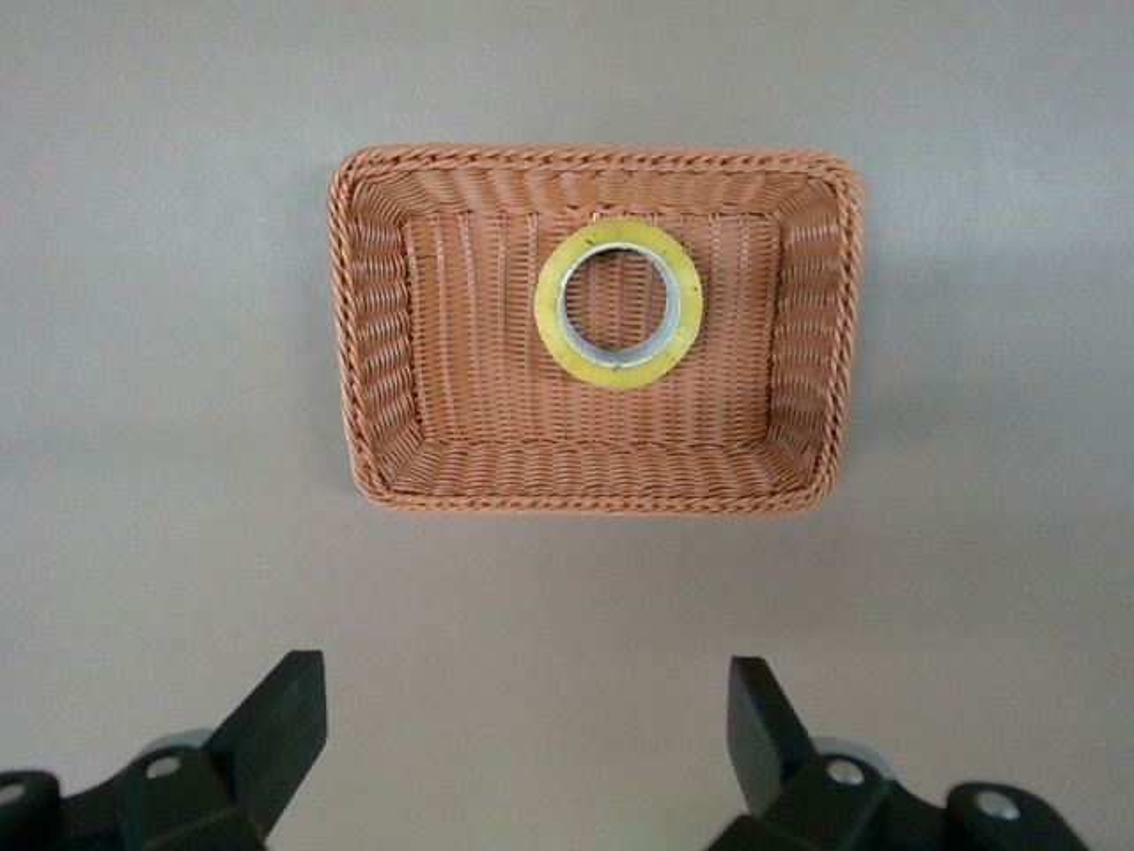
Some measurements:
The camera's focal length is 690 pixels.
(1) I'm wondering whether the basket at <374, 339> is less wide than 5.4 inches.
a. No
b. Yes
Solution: a.
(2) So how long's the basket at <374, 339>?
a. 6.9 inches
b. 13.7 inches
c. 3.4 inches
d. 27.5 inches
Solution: b.
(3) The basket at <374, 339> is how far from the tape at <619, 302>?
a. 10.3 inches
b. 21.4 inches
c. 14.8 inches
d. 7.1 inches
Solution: d.
